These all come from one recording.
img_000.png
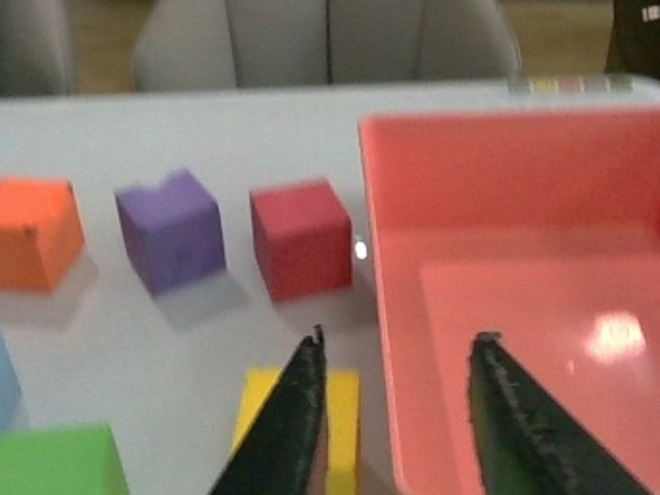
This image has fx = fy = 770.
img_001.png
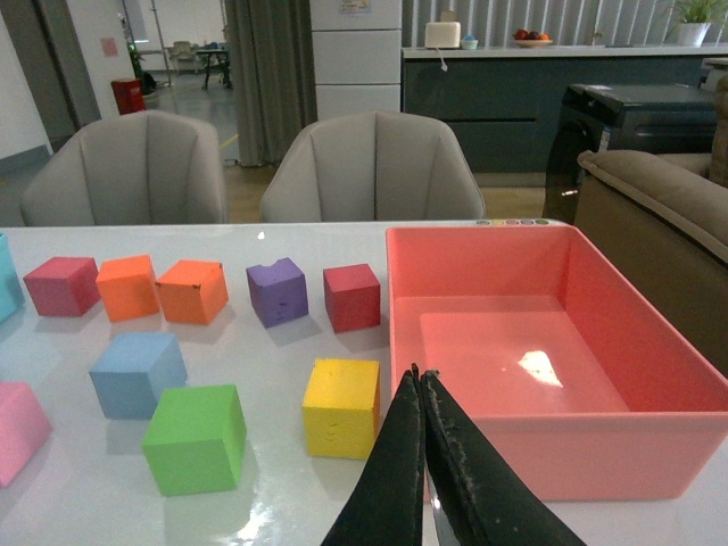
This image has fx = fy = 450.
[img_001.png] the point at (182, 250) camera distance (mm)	786
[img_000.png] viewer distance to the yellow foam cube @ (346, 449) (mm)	367
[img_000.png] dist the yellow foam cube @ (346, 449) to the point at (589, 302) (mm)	255
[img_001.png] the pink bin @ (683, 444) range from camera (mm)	317
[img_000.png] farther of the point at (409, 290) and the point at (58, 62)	point at (58, 62)
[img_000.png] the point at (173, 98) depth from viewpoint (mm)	829
